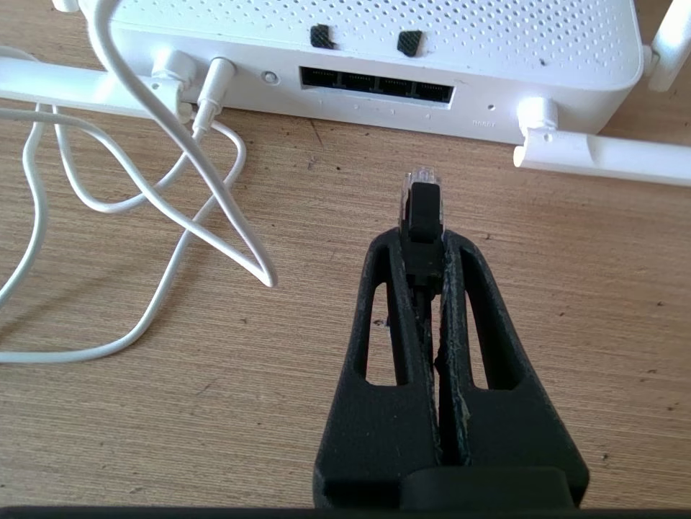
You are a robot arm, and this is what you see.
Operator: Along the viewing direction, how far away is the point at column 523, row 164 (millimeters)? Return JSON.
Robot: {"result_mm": 164}
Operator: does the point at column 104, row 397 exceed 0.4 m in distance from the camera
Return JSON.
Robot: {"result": false}
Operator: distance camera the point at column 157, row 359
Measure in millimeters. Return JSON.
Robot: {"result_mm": 158}
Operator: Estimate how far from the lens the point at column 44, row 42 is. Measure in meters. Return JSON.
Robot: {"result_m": 0.215}
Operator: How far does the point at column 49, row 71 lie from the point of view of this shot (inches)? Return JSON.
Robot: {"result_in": 6.7}
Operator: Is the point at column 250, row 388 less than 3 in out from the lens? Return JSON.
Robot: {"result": false}
